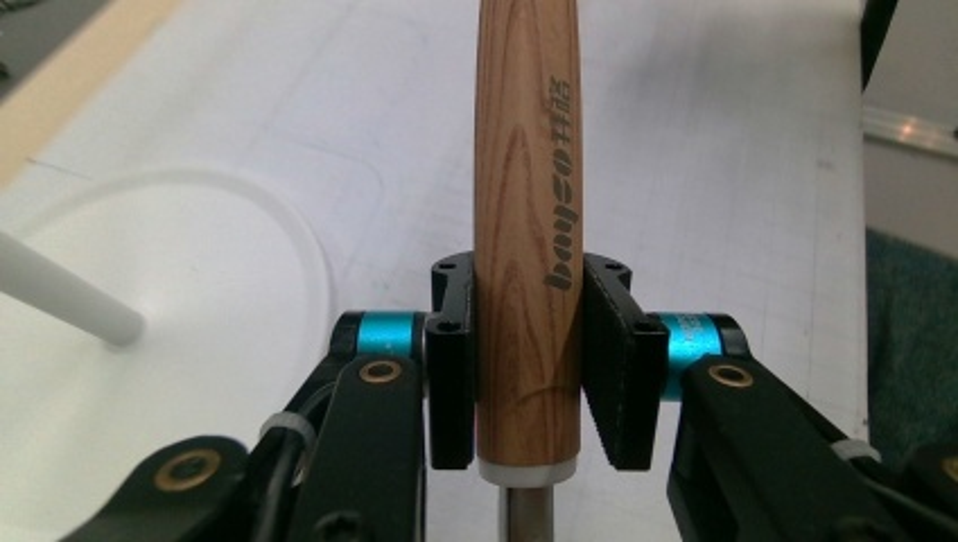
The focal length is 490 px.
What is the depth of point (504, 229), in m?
0.09
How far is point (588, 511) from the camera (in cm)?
22.1
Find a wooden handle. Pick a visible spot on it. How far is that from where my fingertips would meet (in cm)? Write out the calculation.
Where the fingertips would meet: at (521, 303), depth: about 11.4 cm
Wooden handle: at (527, 254), depth: about 8.8 cm
Ahead = object depth - fingertip depth = 8.8 - 11.4 = -2.6 cm
Right of the fingertips: about -0.1 cm
Down from the fingertips: about -1.1 cm
Straight-line distance = sqrt(ahead^2 + right^2 + down^2) = sqrt((-2.6)^2 + (-0.1)^2 + (-1.1)^2) = 2.8 cm
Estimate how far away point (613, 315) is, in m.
0.08
